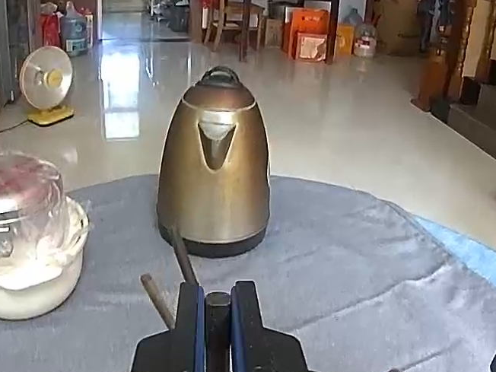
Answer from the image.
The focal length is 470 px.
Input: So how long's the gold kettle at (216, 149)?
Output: Roughly 24.1 centimeters.
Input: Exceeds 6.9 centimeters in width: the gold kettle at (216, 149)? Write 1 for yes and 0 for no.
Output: 1
